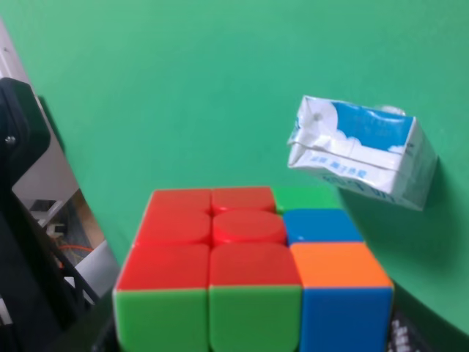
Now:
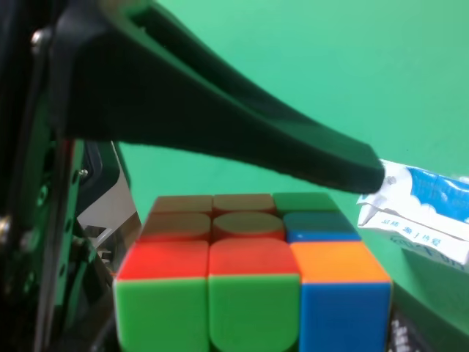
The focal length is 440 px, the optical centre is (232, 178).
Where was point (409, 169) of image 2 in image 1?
[333, 104]
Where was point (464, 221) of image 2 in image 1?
[387, 149]
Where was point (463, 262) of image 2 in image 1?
[391, 192]
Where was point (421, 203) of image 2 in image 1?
[347, 137]
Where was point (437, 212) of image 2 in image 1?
[362, 144]
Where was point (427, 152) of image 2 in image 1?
[359, 90]
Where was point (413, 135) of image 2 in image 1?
[345, 74]
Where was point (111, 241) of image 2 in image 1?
[62, 214]
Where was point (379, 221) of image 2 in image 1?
[308, 158]
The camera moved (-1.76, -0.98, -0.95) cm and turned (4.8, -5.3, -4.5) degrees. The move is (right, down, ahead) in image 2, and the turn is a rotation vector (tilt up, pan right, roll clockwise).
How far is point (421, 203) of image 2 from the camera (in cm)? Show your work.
Match in image 1: (347, 137)
Lens distortion: small
Corrected for the turn = (347, 137) rotated by (-4.8, 5.3, 4.5) degrees = (393, 184)
Parallax in x = 393 − 421 = -28 px
Pixels from centre = 393 − 232 = 161 px
Depth = (focal length × move right − pixels from centre × move ahead) ÷ parallax = (440 × (-1.76) − 161 × (-0.95)) ÷ (-28) = (-774.4 − (-152.95)) ÷ (-28) = -621.45 ÷ (-28) = 22.2 cm
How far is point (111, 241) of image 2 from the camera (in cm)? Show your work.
Match in image 1: (62, 214)
Lens distortion: small
Corrected for the turn = (62, 214) rotated by (-4.8, 5.3, 4.5) degrees = (102, 238)
Parallax in x = 102 − 111 = -9 px, too small to triangulate
Depth ≈ 126.6 cm
